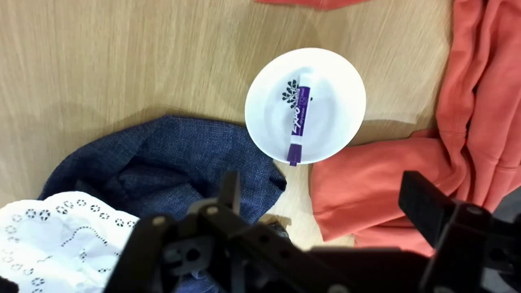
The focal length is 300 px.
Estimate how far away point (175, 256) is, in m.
0.110
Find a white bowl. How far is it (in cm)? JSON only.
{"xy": [340, 110], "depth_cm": 39.3}
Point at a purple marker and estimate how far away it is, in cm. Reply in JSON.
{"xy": [300, 112], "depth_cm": 36.6}
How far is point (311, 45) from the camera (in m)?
0.382
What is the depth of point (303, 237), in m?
0.534
